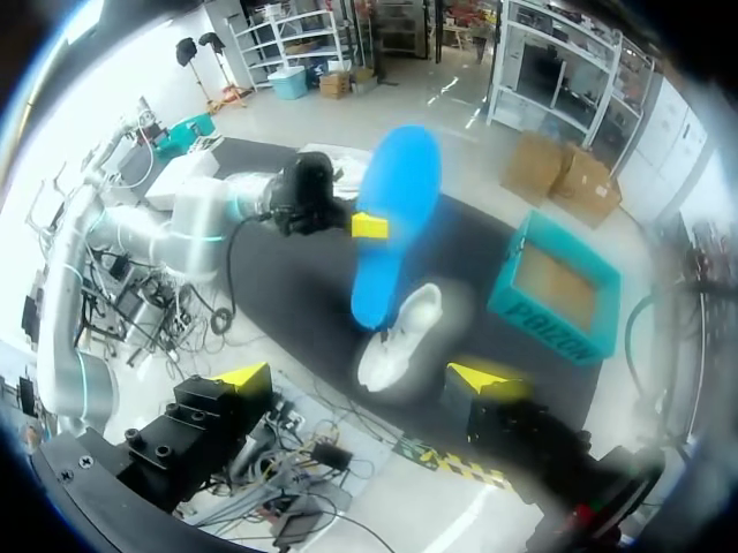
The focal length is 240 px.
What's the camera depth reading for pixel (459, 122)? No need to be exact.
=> Around 7 ft.
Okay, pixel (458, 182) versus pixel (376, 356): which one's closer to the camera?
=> Pixel (376, 356).
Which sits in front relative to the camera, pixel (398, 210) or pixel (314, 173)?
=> Pixel (398, 210).
